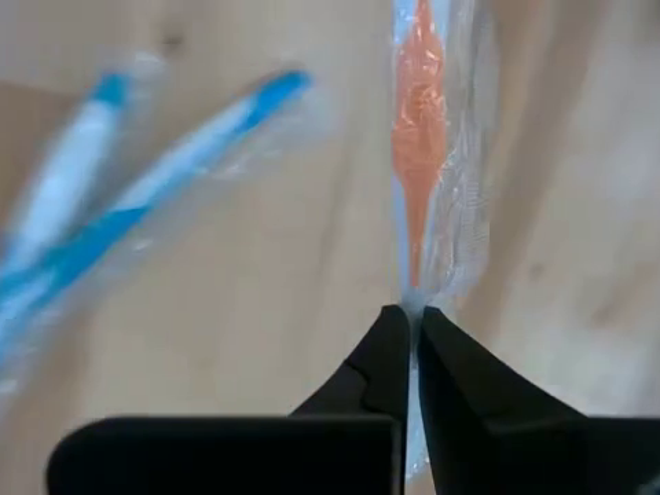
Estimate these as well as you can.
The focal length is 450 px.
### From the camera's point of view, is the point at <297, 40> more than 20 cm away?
No.

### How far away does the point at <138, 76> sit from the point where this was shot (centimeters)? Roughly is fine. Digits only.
16

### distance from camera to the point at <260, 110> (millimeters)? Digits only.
175

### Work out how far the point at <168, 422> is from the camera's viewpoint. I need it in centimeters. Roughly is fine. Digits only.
4

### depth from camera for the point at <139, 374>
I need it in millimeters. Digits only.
192

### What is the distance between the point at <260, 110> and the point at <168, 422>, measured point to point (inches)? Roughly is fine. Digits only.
6

